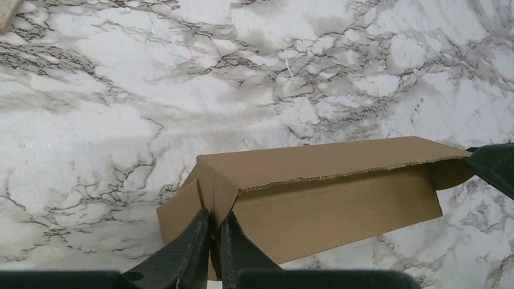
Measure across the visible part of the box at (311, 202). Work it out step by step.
True size ≈ 19.5 cm
Edge pixels: (159, 216), (435, 191)
Apparent size = √((435 - 159)² + (216 - 191)²) = 277 px
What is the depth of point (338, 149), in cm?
18.6
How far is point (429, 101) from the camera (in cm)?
39.0
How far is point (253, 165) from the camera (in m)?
0.147
